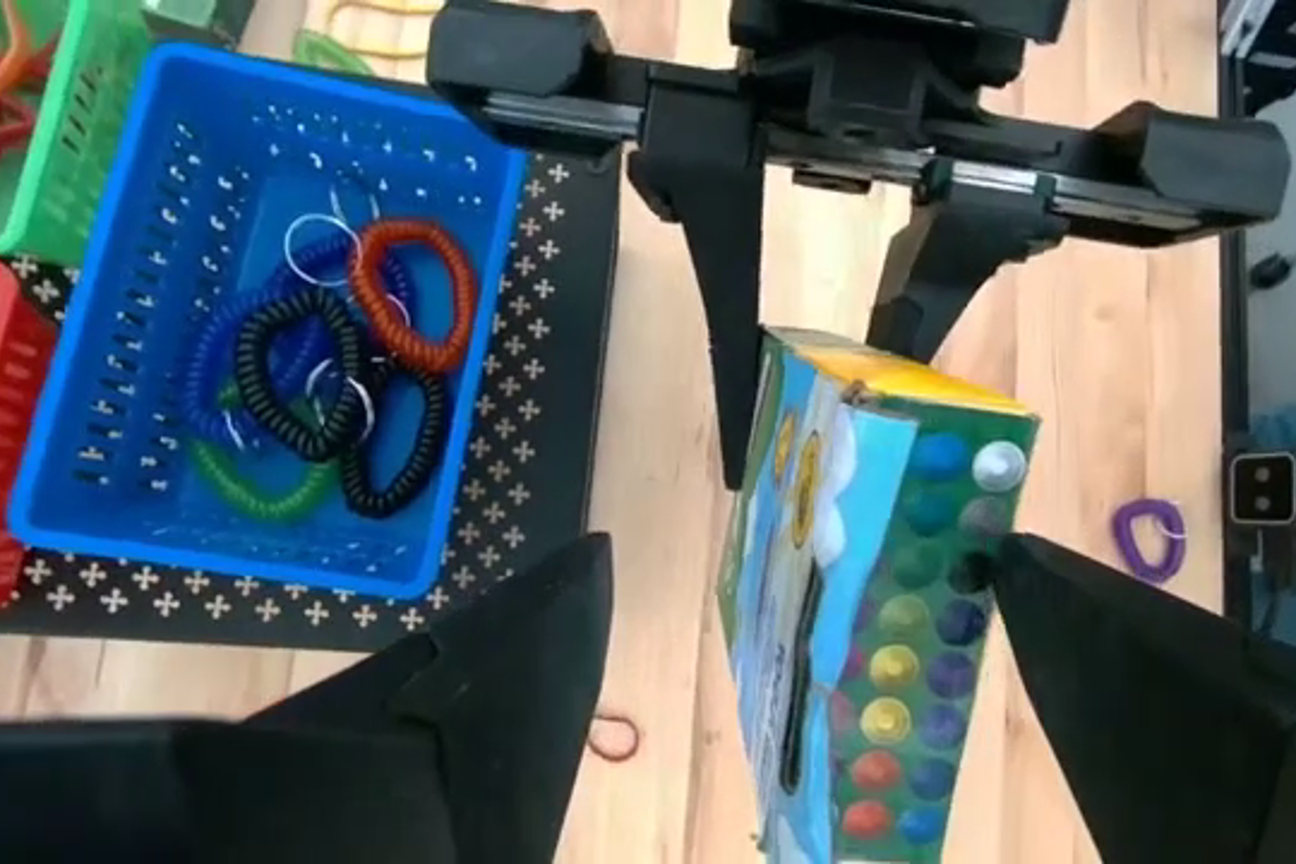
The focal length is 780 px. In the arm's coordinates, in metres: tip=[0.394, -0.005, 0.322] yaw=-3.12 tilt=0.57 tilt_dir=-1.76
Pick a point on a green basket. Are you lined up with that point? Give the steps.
Green basket: pixel (34, 195)
Spot straight below the gripper: (815, 574)
Error right in the picture ≈ -0.200 m
Error up in the picture ≈ 0.111 m
Picture right, in the arm's axes = (cos(yaw), sin(yaw)) = (cos(-3.12), sin(-3.12)) = (-1.000, -0.022)
Picture up, in the arm's axes = (-sin(yaw), cos(yaw)) = (0.022, -1.000)
Move = error right × picture right + error up × picture up = -0.200 × (-1.000, -0.022) + 0.111 × (0.022, -1.000) = (0.202, -0.107) m
New position = tip + move = (0.394, -0.005) + (0.202, -0.107) = (0.596, -0.112) m
Distance to move = √(0.202² + (-0.107)²) = 0.229 m
Lined up (within 0.02 m)? 0.229 ≥ 0.02, so no
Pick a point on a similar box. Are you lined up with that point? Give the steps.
Similar box: pixel (889, 447)
Spot straight below the gripper: (815, 574)
Error right in the picture ≈ 0.005 m
Error up in the picture ≈ 0.014 m
Picture right, in the arm's axes = (cos(yaw), sin(yaw)) = (cos(-3.12), sin(-3.12)) = (-1.000, -0.022)
Picture up, in the arm's axes = (-sin(yaw), cos(yaw)) = (0.022, -1.000)
Move = error right × picture right + error up × picture up = 0.005 × (-1.000, -0.022) + 0.014 × (0.022, -1.000) = (-0.005, -0.014) m
New position = tip + move = (0.394, -0.005) + (-0.005, -0.014) = (0.389, -0.019) m
Distance to move = √((-0.005)² + (-0.014)²) = 0.015 m
Lined up (within 0.02 m)? 0.015 < 0.02, so yes
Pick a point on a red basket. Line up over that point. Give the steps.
Red basket: pixel (13, 337)
Spot straight below the gripper: (815, 574)
Error right in the picture ≈ -0.204 m
Error up in the picture ≈ 0.070 m
Picture right, in the arm's axes = (cos(yaw), sin(yaw)) = (cos(-3.12), sin(-3.12)) = (-1.000, -0.022)
Picture up, in the arm's axes = (-sin(yaw), cos(yaw)) = (0.022, -1.000)
Move = error right × picture right + error up × picture up = -0.204 × (-1.000, -0.022) + 0.070 × (0.022, -1.000) = (0.206, -0.066) m
New position = tip + move = (0.394, -0.005) + (0.206, -0.066) = (0.600, -0.071) m
Distance to move = √(0.206² + (-0.066)²) = 0.216 m
Lined up before moving (within 0.02 m)? 0.216 ≥ 0.02, so no
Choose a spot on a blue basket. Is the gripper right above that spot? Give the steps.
Blue basket: pixel (253, 133)
Spot straight below the gripper: (815, 574)
Error right in the picture ≈ -0.159 m
Error up in the picture ≈ 0.152 m
Picture right, in the arm's axes = (cos(yaw), sin(yaw)) = (cos(-3.12), sin(-3.12)) = (-1.000, -0.022)
Picture up, in the arm's axes = (-sin(yaw), cos(yaw)) = (0.022, -1.000)
Move = error right × picture right + error up × picture up = -0.159 × (-1.000, -0.022) + 0.152 × (0.022, -1.000) = (0.162, -0.149) m
New position = tip + move = (0.394, -0.005) + (0.162, -0.149) = (0.556, -0.154) m
Distance to move = √(0.162² + (-0.149)²) = 0.220 m
Lined up (within 0.02 m)? 0.220 ≥ 0.02, so no
